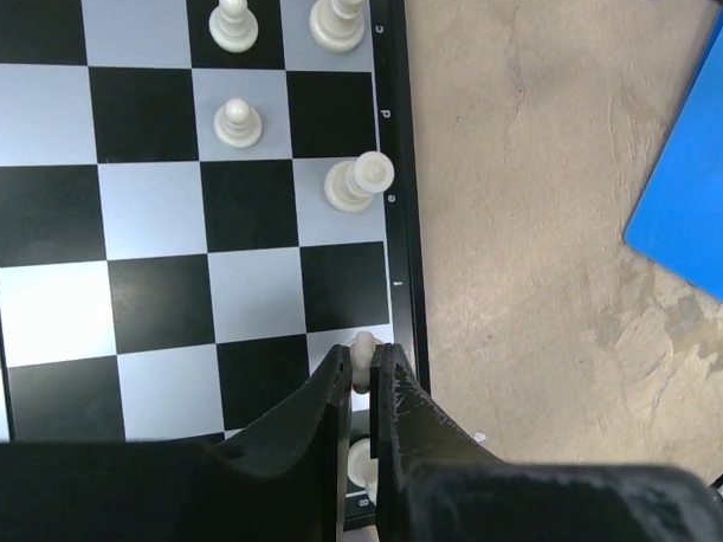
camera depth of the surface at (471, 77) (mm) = 215
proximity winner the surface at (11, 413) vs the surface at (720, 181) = surface at (11, 413)
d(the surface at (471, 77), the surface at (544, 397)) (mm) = 146
